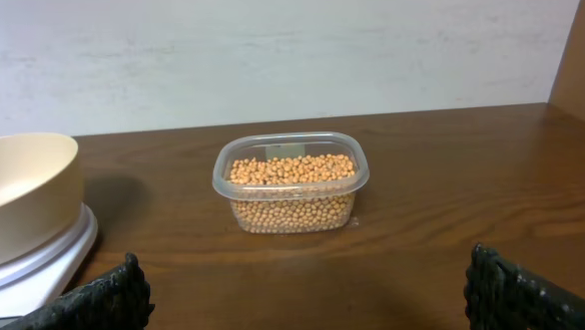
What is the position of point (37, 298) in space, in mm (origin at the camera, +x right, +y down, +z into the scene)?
(-214, 112, 274)

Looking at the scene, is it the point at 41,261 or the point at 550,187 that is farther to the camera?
the point at 550,187

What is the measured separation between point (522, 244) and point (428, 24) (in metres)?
0.40

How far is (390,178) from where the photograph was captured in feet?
1.42

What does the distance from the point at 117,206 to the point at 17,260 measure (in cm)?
13.8

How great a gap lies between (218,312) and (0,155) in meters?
0.30

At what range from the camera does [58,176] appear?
28.5 centimetres

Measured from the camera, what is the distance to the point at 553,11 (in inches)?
21.97

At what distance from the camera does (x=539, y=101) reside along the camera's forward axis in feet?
2.10

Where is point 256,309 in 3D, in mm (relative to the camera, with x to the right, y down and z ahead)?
(-30, 123, 275)

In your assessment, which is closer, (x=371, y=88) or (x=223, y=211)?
(x=223, y=211)

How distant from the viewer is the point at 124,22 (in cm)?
52.1

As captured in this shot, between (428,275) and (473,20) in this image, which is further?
(473,20)

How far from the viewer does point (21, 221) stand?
265 mm

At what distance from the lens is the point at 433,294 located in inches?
10.87

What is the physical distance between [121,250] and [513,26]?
70.0 cm

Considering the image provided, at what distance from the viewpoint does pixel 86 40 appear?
0.53 m

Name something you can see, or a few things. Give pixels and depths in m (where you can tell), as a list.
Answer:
- empty white bowl (23, 192)
- white scale (32, 272): 0.291 m
